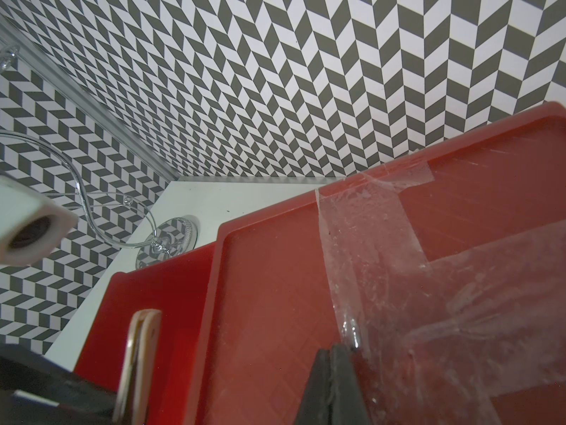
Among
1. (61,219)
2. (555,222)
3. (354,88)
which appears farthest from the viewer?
(354,88)

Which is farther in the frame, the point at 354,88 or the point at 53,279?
the point at 53,279

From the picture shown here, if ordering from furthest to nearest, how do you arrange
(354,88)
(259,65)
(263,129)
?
(263,129) → (259,65) → (354,88)

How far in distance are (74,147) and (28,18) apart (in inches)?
9.16

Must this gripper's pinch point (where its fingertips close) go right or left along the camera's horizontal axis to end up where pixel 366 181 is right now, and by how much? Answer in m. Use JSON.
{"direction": "right", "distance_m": 0.031}

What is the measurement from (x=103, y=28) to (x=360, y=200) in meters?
0.562

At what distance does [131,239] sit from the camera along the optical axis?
0.752 meters

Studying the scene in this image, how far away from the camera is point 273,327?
0.100 metres

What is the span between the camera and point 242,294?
11.7 centimetres

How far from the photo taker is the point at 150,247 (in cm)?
60.6

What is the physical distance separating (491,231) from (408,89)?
11.00 inches

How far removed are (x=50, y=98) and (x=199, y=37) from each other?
1.486 ft

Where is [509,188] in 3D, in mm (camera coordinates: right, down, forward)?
(96, -9, 93)

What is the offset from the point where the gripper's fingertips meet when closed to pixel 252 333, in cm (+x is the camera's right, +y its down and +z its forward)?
(-2.7, -0.5, 1.2)

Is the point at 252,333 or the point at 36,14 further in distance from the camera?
the point at 36,14

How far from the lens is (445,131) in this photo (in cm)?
31.8

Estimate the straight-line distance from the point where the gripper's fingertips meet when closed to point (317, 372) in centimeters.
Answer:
1.7

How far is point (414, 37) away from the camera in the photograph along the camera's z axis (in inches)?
10.24

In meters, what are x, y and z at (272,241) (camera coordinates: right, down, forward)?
(-0.005, 0.015, 0.129)

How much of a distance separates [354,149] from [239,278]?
350mm

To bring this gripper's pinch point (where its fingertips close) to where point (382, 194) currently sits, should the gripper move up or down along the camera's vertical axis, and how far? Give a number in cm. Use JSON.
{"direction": "up", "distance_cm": 6.3}

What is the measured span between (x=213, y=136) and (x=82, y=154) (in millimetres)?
359

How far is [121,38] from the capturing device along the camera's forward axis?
450mm

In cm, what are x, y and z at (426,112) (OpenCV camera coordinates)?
(19.8, -12.6, 31.3)

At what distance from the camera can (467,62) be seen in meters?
0.254

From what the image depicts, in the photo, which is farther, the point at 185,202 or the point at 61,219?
the point at 185,202

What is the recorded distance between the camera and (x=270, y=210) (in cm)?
14.4
